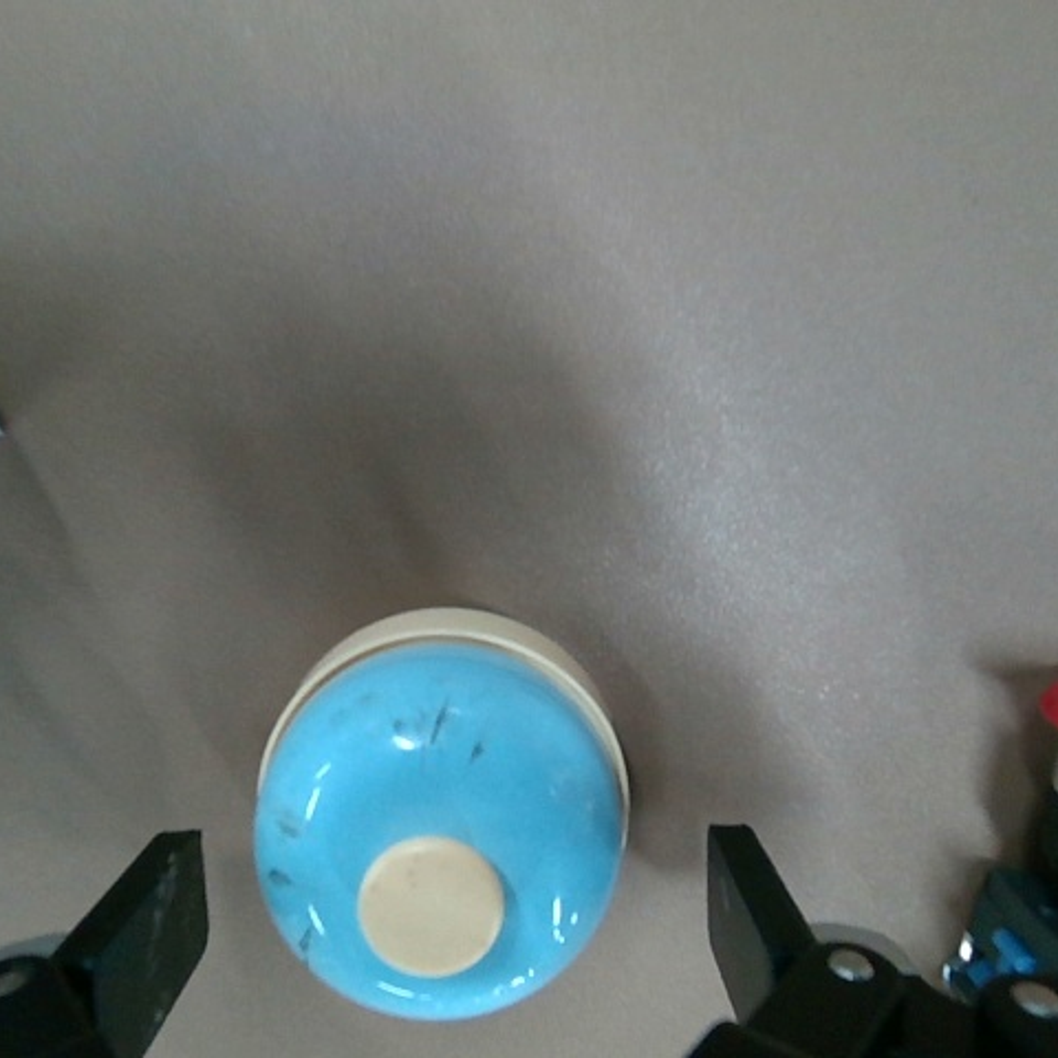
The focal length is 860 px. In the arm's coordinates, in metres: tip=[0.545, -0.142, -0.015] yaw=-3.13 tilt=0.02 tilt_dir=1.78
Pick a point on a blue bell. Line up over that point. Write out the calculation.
Blue bell: at (441, 812)
Where the gripper would land: (455, 842)
Gap right in the image ≈ 0.000 m
Gap up in the image ≈ 0.028 m
Image right, in the arm's axes = (cos(yaw), sin(yaw)) = (cos(-3.13), sin(-3.13)) = (-1.000, -0.012)
Image up, in the arm's axes = (-sin(yaw), cos(yaw)) = (0.012, -1.000)
Move = gap right * image right + gap up * image up = 0.000 * (-1.000, -0.012) + 0.028 * (0.012, -1.000) = (0.000, -0.028) m
Goal = tip + move = (0.545, -0.142) + (0.000, -0.028) = (0.545, -0.170) m
Length of the move = sqrt(0.000^2 + (-0.028)^2) = 0.028 m
Lined up to begin with (within 0.02 m)? 0.028 >= 0.02, so no
